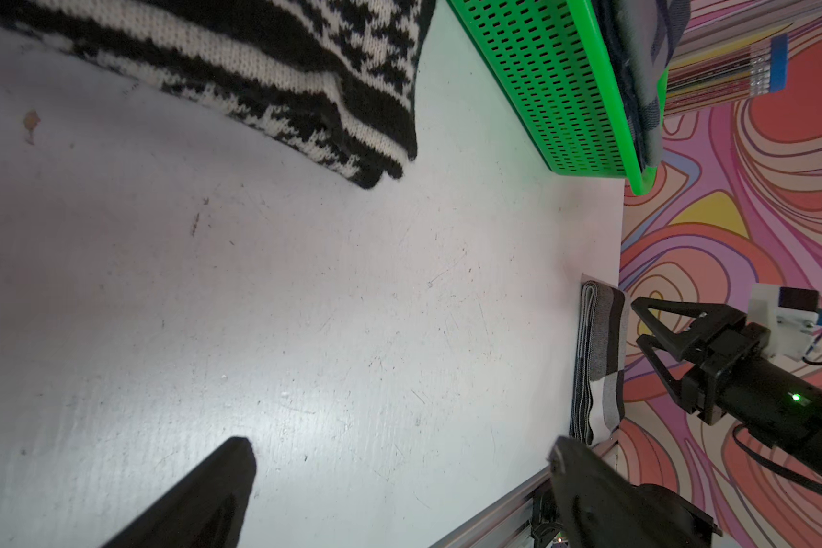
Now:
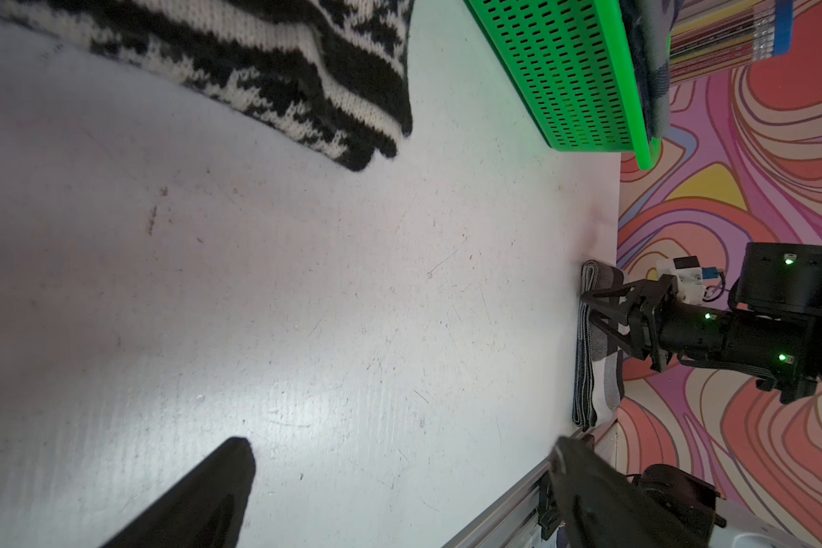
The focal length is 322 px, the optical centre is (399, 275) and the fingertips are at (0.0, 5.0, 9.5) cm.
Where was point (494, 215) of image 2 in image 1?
[493, 233]
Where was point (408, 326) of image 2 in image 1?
[409, 330]
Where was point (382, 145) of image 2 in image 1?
[390, 168]
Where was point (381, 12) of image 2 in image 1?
[392, 58]
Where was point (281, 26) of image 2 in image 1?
[310, 74]
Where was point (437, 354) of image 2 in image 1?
[435, 358]
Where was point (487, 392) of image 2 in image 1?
[482, 400]
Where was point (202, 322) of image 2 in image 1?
[230, 312]
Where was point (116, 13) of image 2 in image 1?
[190, 67]
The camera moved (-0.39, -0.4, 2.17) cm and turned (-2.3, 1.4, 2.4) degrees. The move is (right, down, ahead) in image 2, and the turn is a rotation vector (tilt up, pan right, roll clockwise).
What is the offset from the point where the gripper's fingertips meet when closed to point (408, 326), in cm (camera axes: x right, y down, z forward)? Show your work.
Same point in image 1: (409, 330)
Lens distortion: small
Corrected for the turn = (409, 330) rotated by (2.3, -1.4, -2.4) degrees = (403, 316)
Shift in y = 316 − 326 = -10 px
Pixels from centre = 316 − 275 = 41 px
Depth = (focal length × move down − pixels from centre × move ahead) / shift = (322 × (-0.4) − 41 × 2.17) / (-10) = (-128.8 − 88.97) / (-10) = -217.77 / (-10) = 21.8 cm
Right of the camera ≈ 0.6 cm
Down from the camera ≈ 3.2 cm
From the fingertips = (right, down, depth) − fingertips = (0.6, 3.2, 21.8) − (0.0, 5.0, 9.5) = (0.6, -1.8, 12.3) cm
Between the fingers? no
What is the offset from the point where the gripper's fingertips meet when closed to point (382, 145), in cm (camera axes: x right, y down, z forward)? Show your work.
Same point in image 1: (390, 168)
Lens distortion: small
Corrected for the turn = (390, 168) rotated by (2.3, -1.4, -2.4) degrees = (377, 154)
Shift in y = 154 − 145 = 9 px, too small to triangulate
Estimated depth ≈ 15.6 cm
Right of the camera ≈ -0.8 cm
Down from the camera ≈ -5.9 cm
From the fingertips = (right, down, depth) − fingertips = (-0.8, -5.9, 15.6) − (0.0, 5.0, 9.5) = (-0.8, -10.9, 6.1) cm
Between the fingers? no
